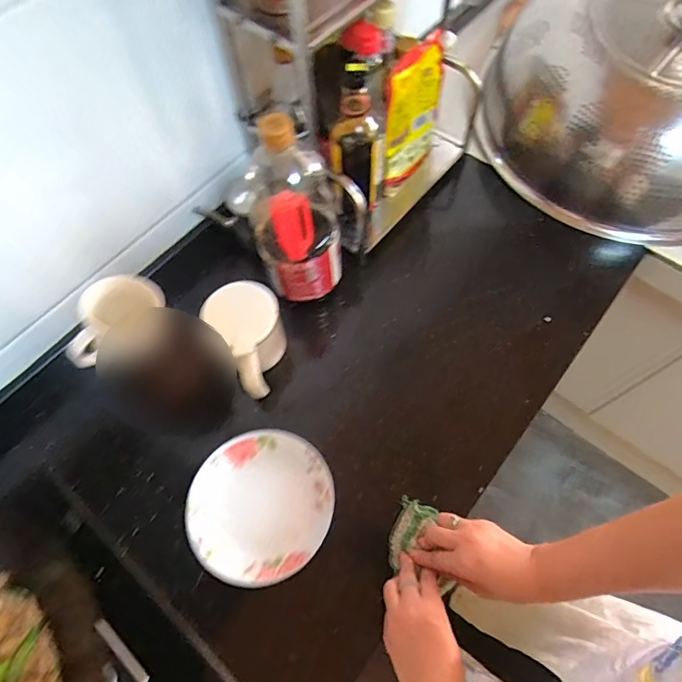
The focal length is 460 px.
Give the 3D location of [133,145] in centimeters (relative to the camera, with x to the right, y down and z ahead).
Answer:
(-26.3, -24.8, 58.3)

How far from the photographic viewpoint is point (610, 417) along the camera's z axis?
46.53 inches

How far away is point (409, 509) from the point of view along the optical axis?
575mm

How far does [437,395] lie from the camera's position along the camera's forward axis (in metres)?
0.69

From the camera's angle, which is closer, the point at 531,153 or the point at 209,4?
the point at 209,4

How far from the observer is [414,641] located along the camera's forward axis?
0.47m

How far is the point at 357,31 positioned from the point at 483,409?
1.777 feet

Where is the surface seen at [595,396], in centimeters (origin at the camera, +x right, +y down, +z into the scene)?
(63.5, 13.8, 114.8)

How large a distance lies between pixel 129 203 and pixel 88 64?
0.556 feet

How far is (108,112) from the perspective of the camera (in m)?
0.54

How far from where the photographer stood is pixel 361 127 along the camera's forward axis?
610 mm

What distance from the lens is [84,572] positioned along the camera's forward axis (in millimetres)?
555

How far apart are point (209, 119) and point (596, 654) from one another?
77.3 centimetres

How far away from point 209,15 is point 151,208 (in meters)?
0.25

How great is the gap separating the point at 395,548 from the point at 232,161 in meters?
0.61

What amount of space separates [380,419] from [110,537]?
0.39m

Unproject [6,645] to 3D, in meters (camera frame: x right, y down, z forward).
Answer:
(-0.336, 0.306, 0.462)

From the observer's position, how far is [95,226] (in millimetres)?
632

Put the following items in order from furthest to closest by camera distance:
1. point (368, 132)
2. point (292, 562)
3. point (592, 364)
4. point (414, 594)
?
1. point (592, 364)
2. point (368, 132)
3. point (292, 562)
4. point (414, 594)

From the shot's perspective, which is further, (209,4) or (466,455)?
(466,455)

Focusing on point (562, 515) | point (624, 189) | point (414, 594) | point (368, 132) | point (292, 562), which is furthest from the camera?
point (562, 515)

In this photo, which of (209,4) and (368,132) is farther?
(368,132)

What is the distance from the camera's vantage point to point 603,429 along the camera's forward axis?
4.367ft
